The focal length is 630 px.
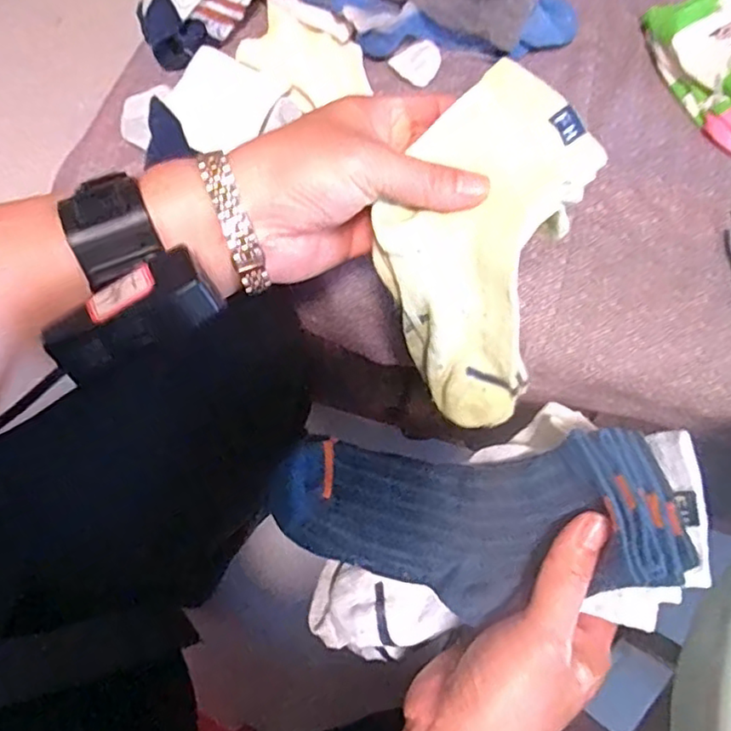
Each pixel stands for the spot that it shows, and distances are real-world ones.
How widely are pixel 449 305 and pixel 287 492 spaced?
132 millimetres

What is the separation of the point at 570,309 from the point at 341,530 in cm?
22.2

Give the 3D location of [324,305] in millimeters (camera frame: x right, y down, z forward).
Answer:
(-31, -45, 470)

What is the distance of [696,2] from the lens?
0.502m

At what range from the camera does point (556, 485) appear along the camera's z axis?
0.306 metres

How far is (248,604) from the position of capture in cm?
76.3

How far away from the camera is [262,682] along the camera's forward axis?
2.366 ft

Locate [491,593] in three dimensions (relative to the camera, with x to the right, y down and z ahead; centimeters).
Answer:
(6.2, 11.2, 30.9)

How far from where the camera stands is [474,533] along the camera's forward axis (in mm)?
320

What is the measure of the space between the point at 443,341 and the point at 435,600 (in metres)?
0.146

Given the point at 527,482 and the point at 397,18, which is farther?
the point at 397,18

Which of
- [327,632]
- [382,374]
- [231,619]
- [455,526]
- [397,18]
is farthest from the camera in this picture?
[231,619]

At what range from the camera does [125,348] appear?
0.835ft

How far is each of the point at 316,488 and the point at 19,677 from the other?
160 millimetres

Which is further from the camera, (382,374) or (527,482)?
(382,374)

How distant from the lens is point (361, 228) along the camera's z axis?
0.340 m

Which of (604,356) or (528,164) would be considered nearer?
(528,164)

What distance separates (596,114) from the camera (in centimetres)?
50.2

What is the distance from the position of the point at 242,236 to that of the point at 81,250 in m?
0.068

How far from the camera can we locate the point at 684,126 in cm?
50.4

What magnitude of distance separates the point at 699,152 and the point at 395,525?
387 mm

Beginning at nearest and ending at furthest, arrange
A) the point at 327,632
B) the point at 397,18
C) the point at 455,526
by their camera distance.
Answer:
the point at 455,526, the point at 327,632, the point at 397,18

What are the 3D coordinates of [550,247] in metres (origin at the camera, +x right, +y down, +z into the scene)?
(0.131, -0.084, 0.448)
